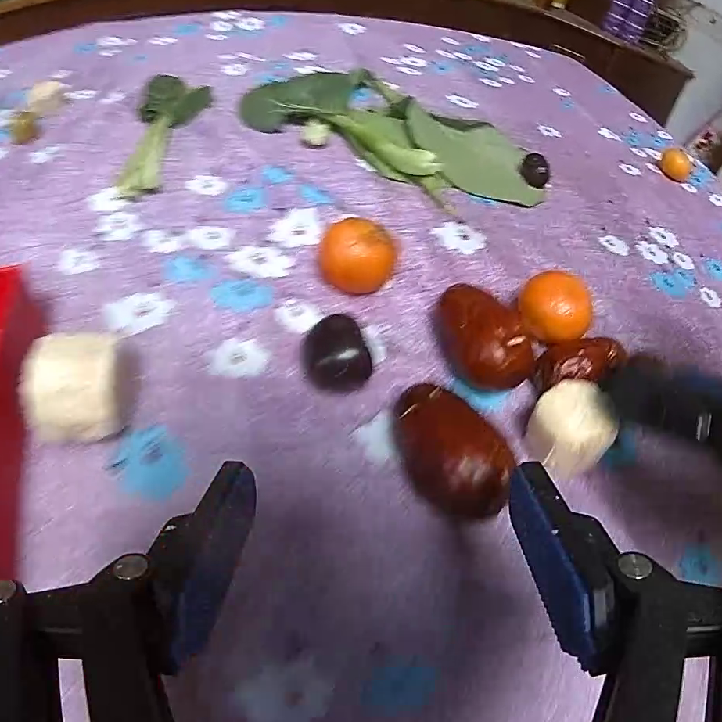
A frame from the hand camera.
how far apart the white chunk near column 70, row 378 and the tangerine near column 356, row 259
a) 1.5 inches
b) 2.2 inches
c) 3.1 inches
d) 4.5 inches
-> d) 4.5 inches
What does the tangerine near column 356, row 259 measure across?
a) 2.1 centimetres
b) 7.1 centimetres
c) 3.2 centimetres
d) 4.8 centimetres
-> c) 3.2 centimetres
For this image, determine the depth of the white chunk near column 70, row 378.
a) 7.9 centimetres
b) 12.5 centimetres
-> b) 12.5 centimetres
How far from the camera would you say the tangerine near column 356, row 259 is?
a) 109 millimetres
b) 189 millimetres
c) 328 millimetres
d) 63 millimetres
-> b) 189 millimetres
